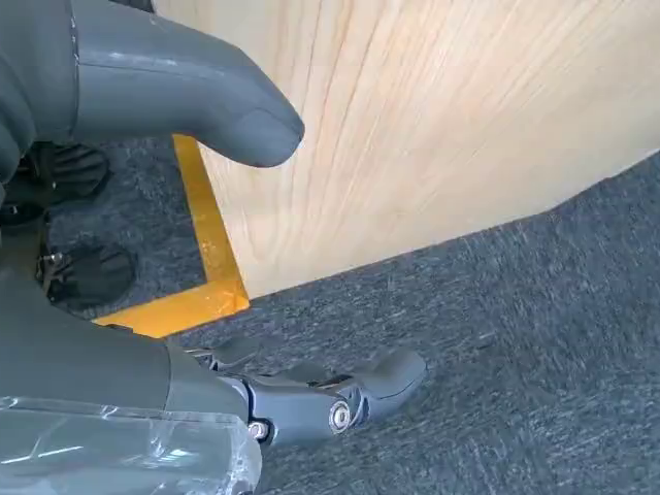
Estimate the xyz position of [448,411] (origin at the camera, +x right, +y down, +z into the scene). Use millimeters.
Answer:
(177, 248, 678)

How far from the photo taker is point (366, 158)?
0.313 metres

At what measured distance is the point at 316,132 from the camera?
25.5 cm

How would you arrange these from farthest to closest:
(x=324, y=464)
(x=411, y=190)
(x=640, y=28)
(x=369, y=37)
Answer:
(x=324, y=464) → (x=411, y=190) → (x=640, y=28) → (x=369, y=37)

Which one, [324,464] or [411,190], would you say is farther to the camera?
[324,464]

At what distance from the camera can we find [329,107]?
0.774ft

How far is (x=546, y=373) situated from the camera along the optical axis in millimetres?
705

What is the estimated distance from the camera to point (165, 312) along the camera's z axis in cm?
67.5

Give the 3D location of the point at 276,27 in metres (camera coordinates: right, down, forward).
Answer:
(-0.020, -0.084, 0.169)

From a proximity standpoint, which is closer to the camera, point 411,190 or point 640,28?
point 640,28

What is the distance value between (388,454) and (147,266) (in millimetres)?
464

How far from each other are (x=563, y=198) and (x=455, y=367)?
30.8cm

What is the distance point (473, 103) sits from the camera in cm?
28.6

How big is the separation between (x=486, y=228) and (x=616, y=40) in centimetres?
49.3

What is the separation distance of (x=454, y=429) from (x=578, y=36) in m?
0.576

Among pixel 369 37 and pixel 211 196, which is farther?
pixel 211 196

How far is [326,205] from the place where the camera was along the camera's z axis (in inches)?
15.10

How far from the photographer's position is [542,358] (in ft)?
2.333

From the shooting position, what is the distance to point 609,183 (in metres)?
0.792

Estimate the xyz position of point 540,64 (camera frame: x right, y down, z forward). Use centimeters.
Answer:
(12.2, -10.6, 26.4)

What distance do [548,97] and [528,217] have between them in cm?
49.5

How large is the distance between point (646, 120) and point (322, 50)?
15.50 inches

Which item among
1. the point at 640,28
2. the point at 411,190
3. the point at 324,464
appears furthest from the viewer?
the point at 324,464
